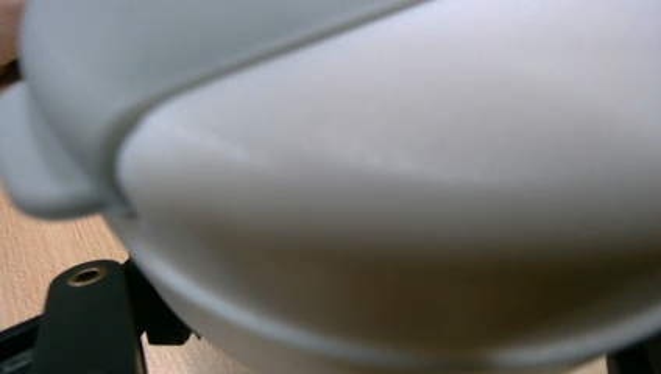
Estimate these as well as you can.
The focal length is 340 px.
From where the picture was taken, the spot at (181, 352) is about 10.3 cm away.
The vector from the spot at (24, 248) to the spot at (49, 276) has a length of 2.3 cm.
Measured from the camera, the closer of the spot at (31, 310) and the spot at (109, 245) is the spot at (31, 310).
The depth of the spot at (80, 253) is 15.1 cm.
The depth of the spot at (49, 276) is 14.4 cm.
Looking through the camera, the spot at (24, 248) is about 15.3 cm away.
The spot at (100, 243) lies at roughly 15.3 cm from the camera.
